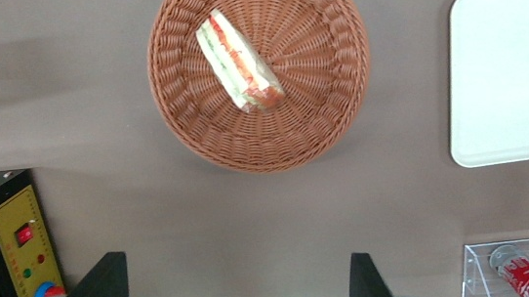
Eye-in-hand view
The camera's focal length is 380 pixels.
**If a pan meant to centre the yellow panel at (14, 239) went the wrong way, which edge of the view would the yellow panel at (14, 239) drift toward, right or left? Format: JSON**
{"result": "left"}

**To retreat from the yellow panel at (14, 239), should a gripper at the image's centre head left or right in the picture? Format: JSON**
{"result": "right"}

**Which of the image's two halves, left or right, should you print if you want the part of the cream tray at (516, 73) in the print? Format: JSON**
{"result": "right"}

